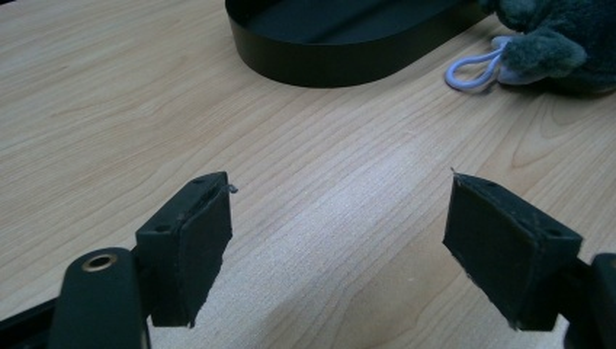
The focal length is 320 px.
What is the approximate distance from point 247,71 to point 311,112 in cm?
6.5

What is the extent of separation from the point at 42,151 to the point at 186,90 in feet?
0.30

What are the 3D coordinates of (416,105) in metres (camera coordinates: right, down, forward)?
(0.066, -0.043, 0.193)

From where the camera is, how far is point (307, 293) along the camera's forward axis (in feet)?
0.42

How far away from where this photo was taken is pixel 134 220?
155 millimetres

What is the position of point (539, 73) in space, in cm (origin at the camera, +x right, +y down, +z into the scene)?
(12.5, -5.5, 16.9)

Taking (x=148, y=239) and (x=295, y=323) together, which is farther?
(x=295, y=323)

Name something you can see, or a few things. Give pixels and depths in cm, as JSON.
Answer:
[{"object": "black oval tray", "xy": [349, 44], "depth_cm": 18.9}, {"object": "plush toy", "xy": [552, 35], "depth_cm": 16.7}]

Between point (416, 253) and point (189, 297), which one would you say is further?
point (416, 253)

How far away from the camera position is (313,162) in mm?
171

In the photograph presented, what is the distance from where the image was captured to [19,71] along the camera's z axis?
24.6 centimetres

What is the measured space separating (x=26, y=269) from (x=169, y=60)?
0.17 m

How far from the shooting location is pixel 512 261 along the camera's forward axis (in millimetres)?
71

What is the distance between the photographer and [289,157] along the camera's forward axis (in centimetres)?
17.4

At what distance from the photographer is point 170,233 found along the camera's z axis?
6.6 cm

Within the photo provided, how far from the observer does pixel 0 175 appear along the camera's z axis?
17.9cm

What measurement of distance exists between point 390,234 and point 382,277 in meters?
0.02

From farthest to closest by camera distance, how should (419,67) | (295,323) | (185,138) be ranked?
1. (419,67)
2. (185,138)
3. (295,323)
